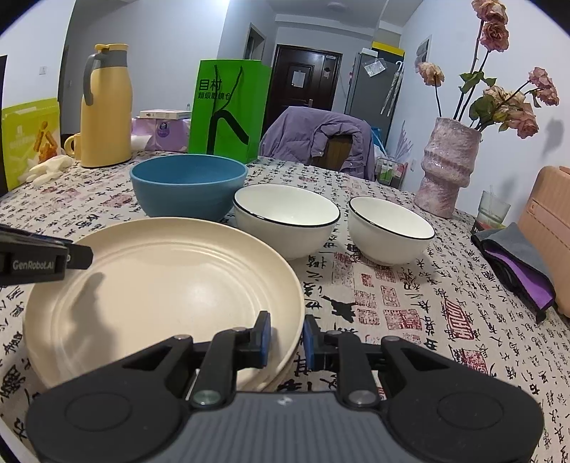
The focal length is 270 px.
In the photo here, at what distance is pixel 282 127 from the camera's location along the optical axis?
1.184 meters

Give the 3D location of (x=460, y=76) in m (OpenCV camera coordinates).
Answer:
(0.352, -0.364, 0.348)

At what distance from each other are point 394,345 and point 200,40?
10.569 ft

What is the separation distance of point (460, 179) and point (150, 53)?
340.2cm

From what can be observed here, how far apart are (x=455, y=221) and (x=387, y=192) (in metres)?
0.197

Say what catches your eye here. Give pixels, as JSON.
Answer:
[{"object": "glass", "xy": [493, 208]}, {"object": "blue bowl", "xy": [187, 183]}]

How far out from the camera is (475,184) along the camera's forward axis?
873 millimetres

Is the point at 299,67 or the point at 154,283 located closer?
the point at 154,283

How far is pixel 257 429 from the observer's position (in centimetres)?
4.5

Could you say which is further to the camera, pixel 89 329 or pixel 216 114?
pixel 216 114

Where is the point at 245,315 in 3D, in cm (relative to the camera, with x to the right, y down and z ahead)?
(-2.7, 4.0, 17.8)

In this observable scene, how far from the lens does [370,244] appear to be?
0.939ft

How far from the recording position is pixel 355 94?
254.8cm

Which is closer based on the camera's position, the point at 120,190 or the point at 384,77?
the point at 120,190

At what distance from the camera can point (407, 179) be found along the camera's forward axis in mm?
1822

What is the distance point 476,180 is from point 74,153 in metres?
1.445

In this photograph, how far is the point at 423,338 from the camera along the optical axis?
206mm

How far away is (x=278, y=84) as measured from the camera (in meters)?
4.053
